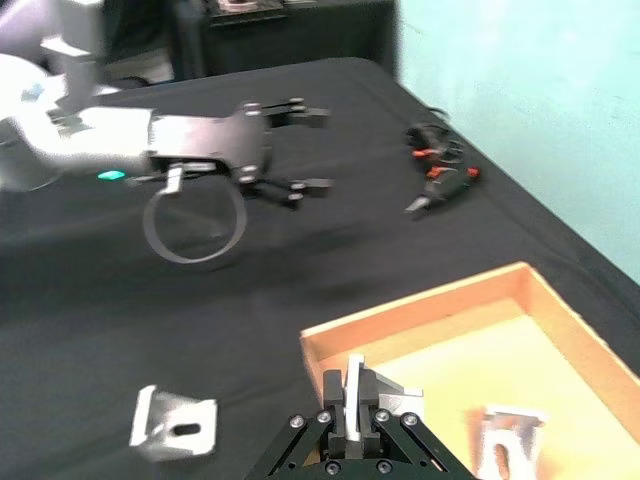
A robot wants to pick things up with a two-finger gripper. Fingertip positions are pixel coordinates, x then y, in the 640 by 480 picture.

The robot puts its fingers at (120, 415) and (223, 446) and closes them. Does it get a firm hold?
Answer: Yes

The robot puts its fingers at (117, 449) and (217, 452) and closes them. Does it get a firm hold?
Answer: Yes

